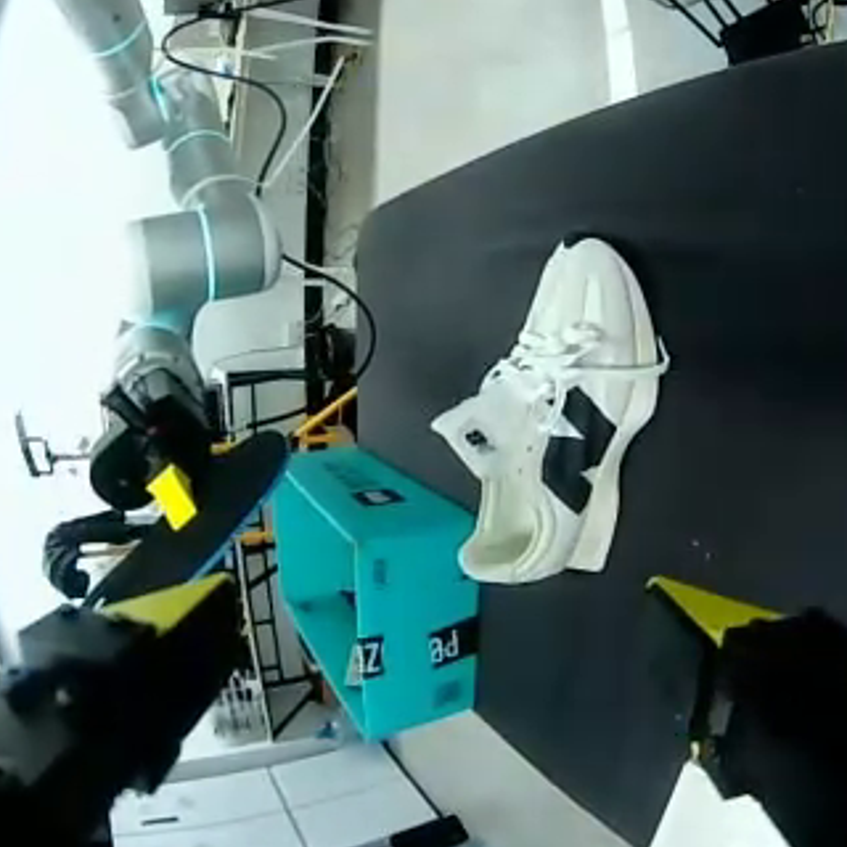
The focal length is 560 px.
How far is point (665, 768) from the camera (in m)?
0.382
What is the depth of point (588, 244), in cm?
39.7
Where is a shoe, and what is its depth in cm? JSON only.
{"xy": [546, 430], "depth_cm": 39.9}
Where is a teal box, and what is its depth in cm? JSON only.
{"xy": [382, 602], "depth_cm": 58.0}
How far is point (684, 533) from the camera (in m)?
0.385
